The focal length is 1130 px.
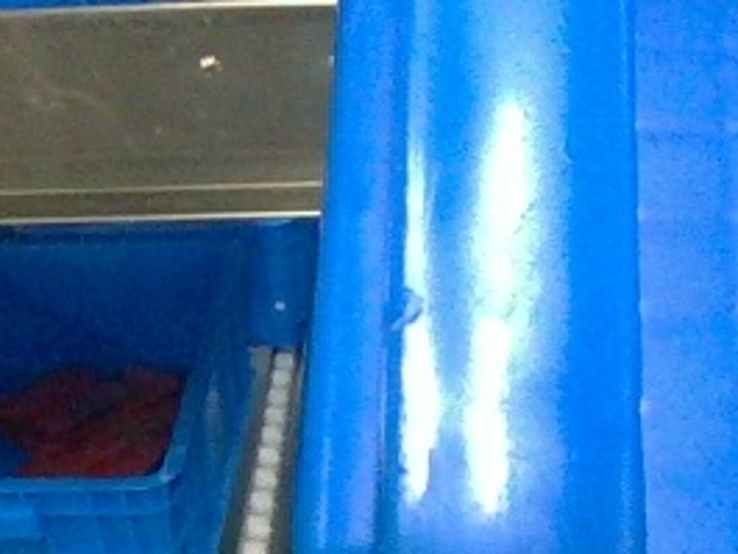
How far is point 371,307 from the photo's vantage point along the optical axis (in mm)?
77

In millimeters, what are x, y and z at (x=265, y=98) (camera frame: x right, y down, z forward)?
(-48, -82, 536)

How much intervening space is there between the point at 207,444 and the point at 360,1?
37.19 inches

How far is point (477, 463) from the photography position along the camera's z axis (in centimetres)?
6.8

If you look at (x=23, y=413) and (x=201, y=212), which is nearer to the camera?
(x=201, y=212)

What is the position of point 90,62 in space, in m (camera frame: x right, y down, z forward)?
(-0.128, -0.098, 0.528)

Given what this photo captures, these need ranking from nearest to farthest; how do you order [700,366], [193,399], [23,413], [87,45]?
[700,366], [87,45], [193,399], [23,413]

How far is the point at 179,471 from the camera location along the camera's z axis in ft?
2.896

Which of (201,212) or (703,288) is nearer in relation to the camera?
(703,288)

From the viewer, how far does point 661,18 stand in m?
0.258

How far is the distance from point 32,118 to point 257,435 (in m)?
0.709

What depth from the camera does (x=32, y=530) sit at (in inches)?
34.96

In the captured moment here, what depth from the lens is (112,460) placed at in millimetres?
1127

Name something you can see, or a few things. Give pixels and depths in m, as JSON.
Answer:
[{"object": "small blue bin", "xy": [18, 446], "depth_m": 1.187}]

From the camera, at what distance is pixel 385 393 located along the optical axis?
73mm

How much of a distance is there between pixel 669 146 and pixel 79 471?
96.7cm

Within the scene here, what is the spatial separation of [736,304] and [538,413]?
0.606 ft

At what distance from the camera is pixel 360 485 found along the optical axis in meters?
0.075
